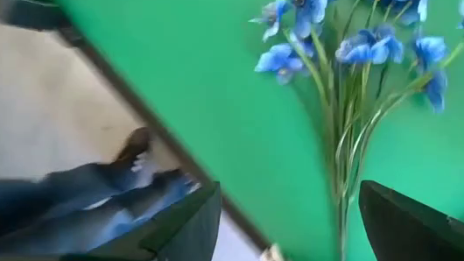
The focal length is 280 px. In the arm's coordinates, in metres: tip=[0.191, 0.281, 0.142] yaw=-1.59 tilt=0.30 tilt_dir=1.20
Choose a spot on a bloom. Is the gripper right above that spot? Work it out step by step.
Bloom: pixel (275, 9)
Going straight down, the gripper lands at: (329, 119)
Error right in the image ≈ -0.052 m
Error up in the image ≈ 0.097 m
Image right, in the arm's axes = (cos(yaw), sin(yaw)) = (cos(-1.59), sin(-1.59)) = (-0.019, -1.000)
Image up, in the arm's axes = (-sin(yaw), cos(yaw)) = (1.000, -0.019)
Move = error right × image right + error up × image up = -0.052 × (-0.019, -1.000) + 0.097 × (1.000, -0.019) = (0.098, 0.050) m
Target = tip + move = (0.191, 0.281) + (0.098, 0.050) = (0.289, 0.331) m
Distance to move = √(0.098² + 0.050²) = 0.110 m
Lined up (within 0.02 m)? 0.110 ≥ 0.02, so no
